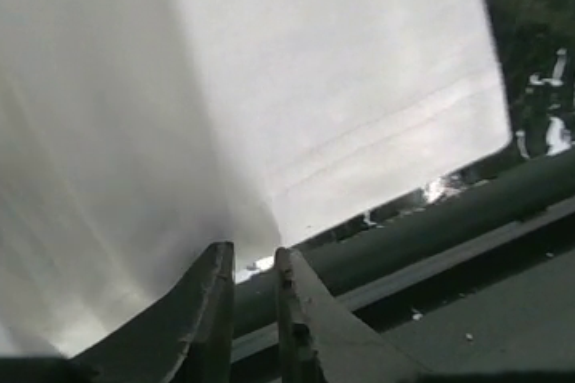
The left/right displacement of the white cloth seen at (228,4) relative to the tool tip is 5 mm to the left.
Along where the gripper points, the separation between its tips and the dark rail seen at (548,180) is 44 mm.
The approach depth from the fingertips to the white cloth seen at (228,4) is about 31 mm.
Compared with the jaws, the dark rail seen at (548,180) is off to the right.
